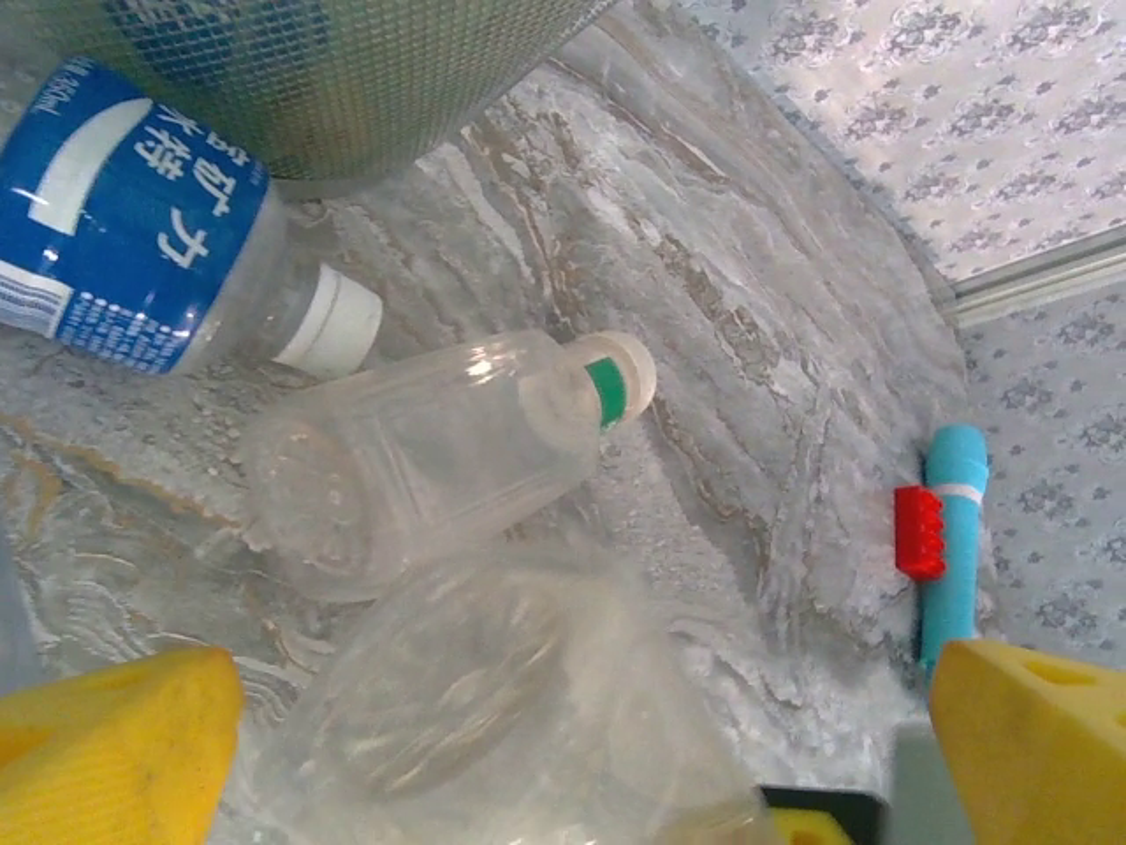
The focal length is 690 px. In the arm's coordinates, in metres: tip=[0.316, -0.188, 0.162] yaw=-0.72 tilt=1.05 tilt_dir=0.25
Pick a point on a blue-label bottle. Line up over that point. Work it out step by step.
Blue-label bottle: at (143, 231)
Spot straight below the gripper: (219, 676)
Error right in the picture ≈ -0.051 m
Error up in the picture ≈ 0.091 m
Picture right, in the arm's axes = (cos(yaw), sin(yaw)) = (cos(-0.72), sin(-0.72)) = (0.752, -0.659)
Picture up, in the arm's axes = (-sin(yaw), cos(yaw)) = (0.659, 0.752)
Move = error right × picture right + error up × picture up = -0.051 × (0.752, -0.659) + 0.091 × (0.659, 0.752) = (0.022, 0.102) m
Goal = tip + move = (0.316, -0.188) + (0.022, 0.102) = (0.338, -0.086) m
Length of the move = √(0.022² + 0.102²) = 0.104 m
Lined up before moving (within 0.02 m)? 0.104 ≥ 0.02, so no
